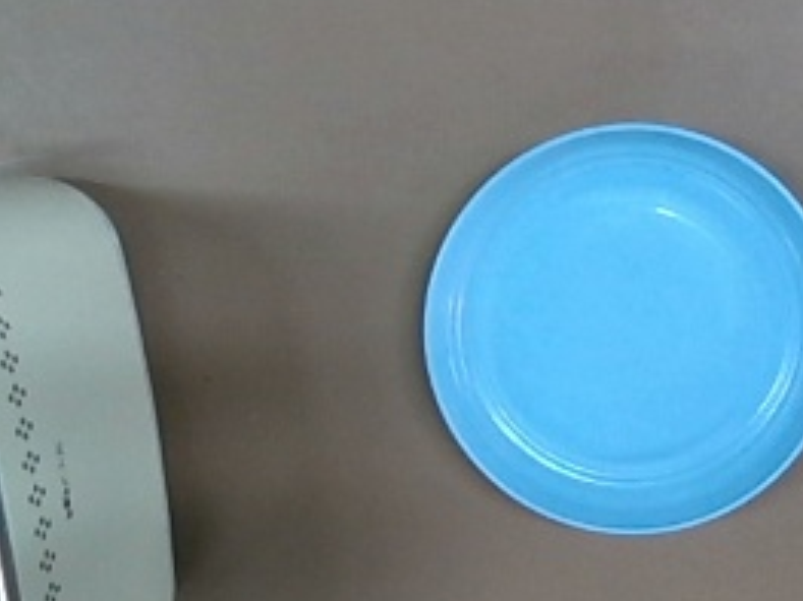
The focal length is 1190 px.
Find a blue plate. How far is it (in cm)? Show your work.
Pixel: (633, 297)
Endpoints: (633, 126), (633, 532)
Span in the image = 532 - 126 = 406 px
True span ≈ 19.9 cm
Depth = focal length * true span / span in the image = 1190 * 19.9 / 406 = 58.3 cm
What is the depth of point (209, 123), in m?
0.58
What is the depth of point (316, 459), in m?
0.60
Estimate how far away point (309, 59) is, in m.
0.58
